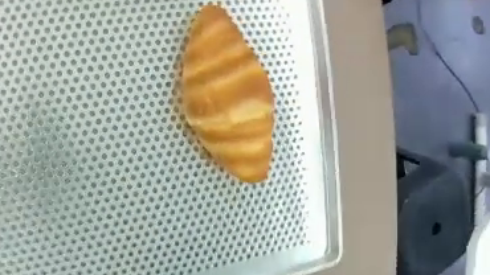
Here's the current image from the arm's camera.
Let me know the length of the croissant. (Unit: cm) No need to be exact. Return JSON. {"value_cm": 14}
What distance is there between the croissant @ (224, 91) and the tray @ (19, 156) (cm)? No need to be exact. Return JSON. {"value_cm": 16}
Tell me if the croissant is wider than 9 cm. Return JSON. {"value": false}
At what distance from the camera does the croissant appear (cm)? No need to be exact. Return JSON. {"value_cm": 35}
